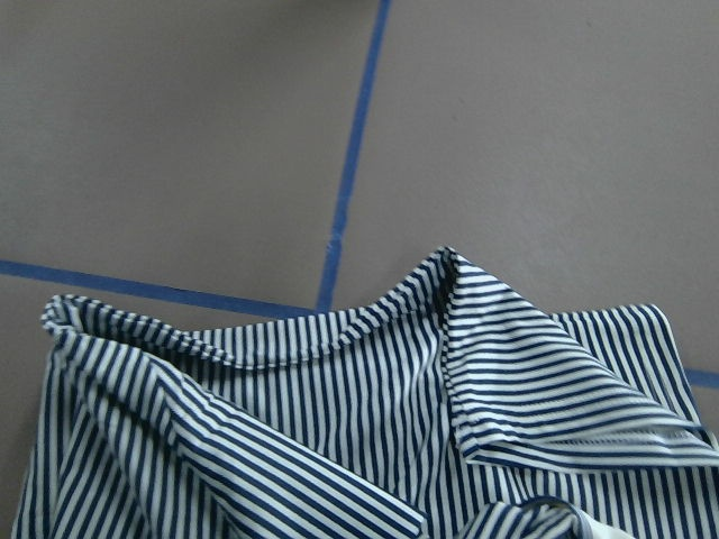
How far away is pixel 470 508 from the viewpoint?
0.263 m

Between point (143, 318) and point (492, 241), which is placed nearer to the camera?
point (143, 318)

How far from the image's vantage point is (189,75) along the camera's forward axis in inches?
16.75

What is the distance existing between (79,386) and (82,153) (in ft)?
0.659

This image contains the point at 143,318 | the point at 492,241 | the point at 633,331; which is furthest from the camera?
the point at 492,241

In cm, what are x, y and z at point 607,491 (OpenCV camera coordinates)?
(12.9, 11.7, 27.1)

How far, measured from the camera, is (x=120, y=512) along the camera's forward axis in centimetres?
25.9

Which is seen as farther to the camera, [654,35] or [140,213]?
[654,35]

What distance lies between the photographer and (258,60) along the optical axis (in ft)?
1.431

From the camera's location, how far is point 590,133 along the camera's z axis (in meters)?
0.402

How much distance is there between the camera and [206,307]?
12.77 inches

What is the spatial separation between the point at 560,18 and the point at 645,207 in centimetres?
20.9

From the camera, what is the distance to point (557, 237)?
355 mm

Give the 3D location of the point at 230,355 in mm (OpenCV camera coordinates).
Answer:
(-74, 50, 295)

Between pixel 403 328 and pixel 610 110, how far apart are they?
261mm

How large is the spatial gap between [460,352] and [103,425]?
19.2 centimetres

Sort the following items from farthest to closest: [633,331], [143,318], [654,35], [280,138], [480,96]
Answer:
[654,35] > [480,96] > [280,138] > [633,331] > [143,318]

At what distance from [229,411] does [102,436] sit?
0.070m

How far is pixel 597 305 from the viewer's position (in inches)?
13.02

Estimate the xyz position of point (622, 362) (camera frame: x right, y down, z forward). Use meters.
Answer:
(0.155, 0.056, 0.307)

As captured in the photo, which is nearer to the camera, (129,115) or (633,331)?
(633,331)

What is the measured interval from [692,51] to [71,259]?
1.721 feet

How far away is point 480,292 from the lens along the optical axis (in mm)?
309
